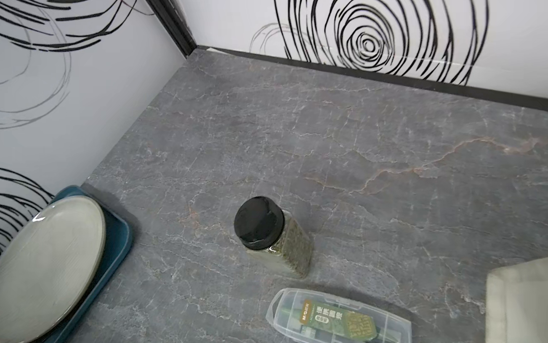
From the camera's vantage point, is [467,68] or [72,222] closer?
[467,68]

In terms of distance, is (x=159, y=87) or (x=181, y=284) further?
(x=159, y=87)

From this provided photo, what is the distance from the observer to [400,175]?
322mm

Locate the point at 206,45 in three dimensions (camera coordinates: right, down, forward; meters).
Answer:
(-0.148, -0.262, 0.679)

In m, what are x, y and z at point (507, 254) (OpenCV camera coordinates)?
(0.220, 0.072, 0.241)

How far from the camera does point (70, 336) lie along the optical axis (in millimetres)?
378

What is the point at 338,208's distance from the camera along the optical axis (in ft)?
1.081

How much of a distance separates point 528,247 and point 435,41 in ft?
0.849

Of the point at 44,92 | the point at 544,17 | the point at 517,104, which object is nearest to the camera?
the point at 544,17

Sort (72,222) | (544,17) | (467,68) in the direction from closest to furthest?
(544,17)
(467,68)
(72,222)

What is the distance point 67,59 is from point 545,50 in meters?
0.704

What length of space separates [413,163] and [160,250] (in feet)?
1.137

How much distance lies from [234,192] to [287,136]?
10.7 cm

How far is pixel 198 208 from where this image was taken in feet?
1.347

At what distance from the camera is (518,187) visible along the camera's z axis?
0.873 feet

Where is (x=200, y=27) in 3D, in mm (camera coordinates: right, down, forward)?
(-153, -284, 648)

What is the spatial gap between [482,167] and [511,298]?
13.2 cm

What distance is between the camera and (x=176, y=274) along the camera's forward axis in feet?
1.204

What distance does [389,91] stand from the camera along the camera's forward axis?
392 millimetres

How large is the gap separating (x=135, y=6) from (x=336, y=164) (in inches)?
20.21

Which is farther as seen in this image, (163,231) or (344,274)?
(163,231)

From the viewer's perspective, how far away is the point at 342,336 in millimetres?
243

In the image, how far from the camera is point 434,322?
0.236 m
